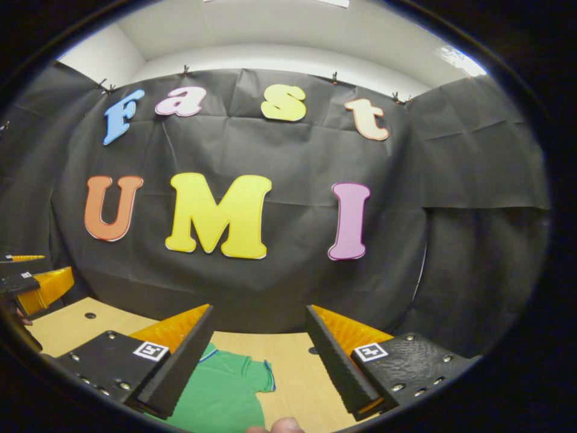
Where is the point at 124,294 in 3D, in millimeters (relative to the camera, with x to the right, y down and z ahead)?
(-626, 349, 489)

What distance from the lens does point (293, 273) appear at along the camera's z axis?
24.75 inches

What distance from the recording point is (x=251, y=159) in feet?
2.181

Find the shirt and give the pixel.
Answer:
(220, 394)

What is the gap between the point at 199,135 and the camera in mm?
635

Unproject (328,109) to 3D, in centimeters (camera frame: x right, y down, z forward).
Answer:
(21.2, -58.0, 78.3)

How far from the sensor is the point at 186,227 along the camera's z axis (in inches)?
23.07

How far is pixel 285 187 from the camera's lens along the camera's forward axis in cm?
67.0

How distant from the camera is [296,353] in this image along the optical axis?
491mm

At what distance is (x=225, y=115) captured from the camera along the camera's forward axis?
0.676 metres

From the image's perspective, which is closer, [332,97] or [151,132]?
[151,132]

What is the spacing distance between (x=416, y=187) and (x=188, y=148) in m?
1.014

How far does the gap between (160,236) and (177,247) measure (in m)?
0.082

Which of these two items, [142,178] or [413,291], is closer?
[142,178]

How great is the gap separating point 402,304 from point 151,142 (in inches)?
53.42

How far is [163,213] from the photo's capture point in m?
0.575

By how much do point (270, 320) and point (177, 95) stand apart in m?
1.191

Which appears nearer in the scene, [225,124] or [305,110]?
[225,124]
